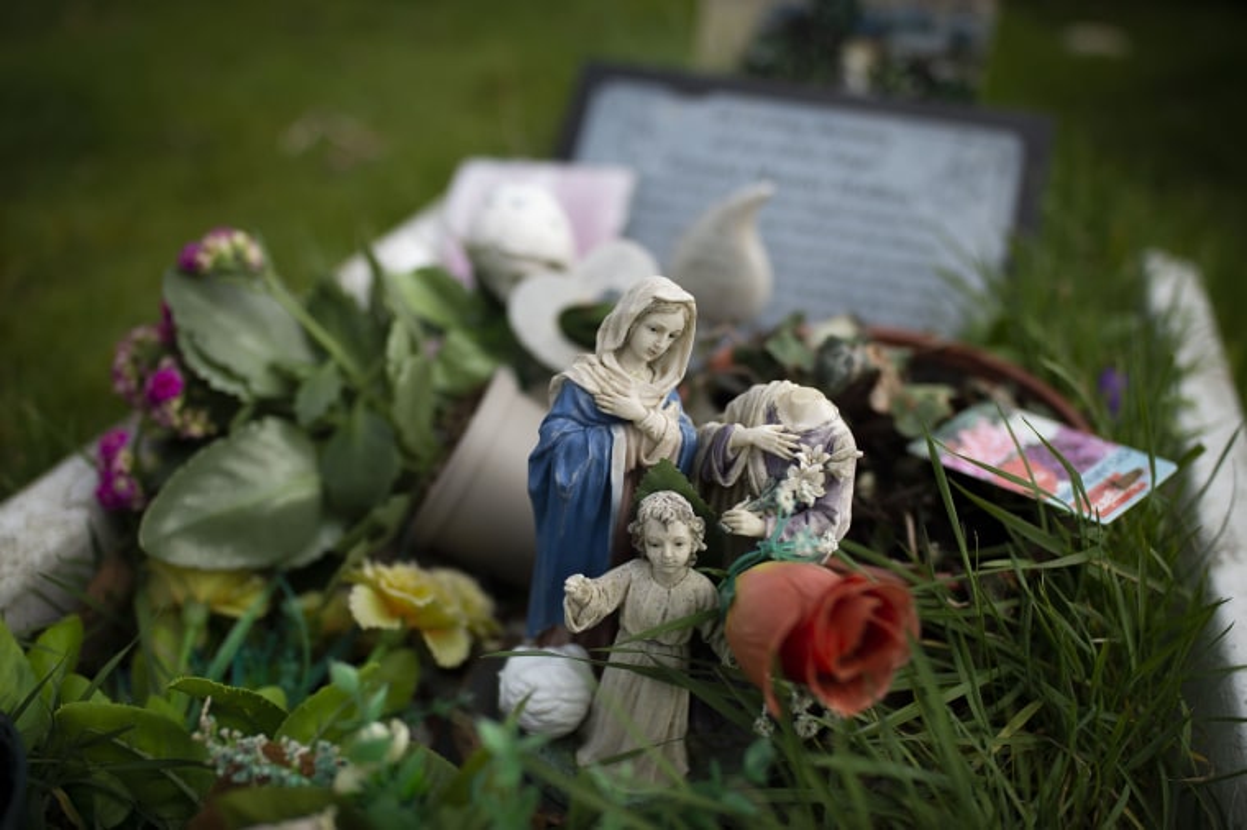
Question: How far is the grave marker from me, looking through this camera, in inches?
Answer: roughly 47.1in

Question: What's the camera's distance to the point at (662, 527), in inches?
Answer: roughly 25.3in

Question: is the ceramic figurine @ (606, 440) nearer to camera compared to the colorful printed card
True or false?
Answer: true

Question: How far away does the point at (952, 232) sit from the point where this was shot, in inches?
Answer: roughly 45.7in

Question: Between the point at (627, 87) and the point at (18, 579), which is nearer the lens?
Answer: the point at (18, 579)

